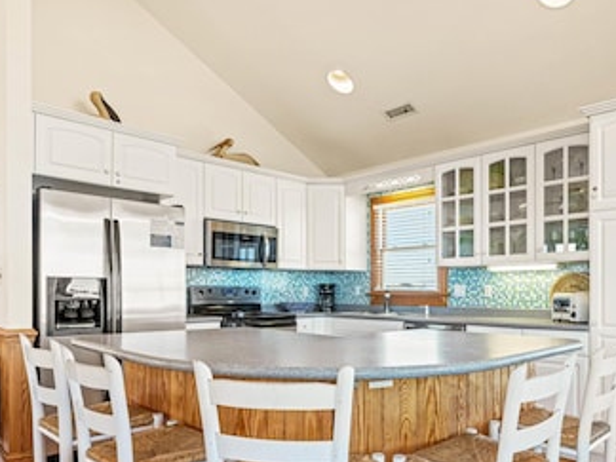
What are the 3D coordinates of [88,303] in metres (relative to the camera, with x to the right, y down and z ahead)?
(-1.43, 0.51, 3.60)

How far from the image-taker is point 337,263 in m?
5.33

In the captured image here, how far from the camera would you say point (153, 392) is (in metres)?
2.20

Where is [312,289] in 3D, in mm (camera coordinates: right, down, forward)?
(81, 681, 5756)

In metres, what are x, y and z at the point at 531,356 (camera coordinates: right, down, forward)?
(0.81, 0.46, 1.75)

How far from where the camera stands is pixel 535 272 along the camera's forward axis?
4101 millimetres

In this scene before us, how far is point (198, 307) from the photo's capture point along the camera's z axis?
490 cm

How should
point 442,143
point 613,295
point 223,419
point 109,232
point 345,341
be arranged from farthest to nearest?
point 442,143 → point 109,232 → point 613,295 → point 345,341 → point 223,419

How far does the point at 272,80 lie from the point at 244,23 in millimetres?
599

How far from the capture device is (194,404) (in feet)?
6.39

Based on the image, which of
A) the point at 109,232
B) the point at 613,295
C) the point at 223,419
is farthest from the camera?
the point at 109,232

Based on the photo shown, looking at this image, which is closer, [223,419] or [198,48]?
[223,419]

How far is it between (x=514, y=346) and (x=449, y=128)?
2982 millimetres

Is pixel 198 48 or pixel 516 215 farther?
pixel 198 48

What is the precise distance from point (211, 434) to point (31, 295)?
2.52 metres

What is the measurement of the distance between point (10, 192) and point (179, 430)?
7.01ft

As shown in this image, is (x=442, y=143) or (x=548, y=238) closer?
(x=548, y=238)

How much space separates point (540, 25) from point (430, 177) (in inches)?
65.1

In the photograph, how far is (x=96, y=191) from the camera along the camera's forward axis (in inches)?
157

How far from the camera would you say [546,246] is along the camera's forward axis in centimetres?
371

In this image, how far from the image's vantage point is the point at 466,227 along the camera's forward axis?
4338 millimetres

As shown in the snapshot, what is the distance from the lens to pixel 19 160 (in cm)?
340

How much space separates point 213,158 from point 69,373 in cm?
329
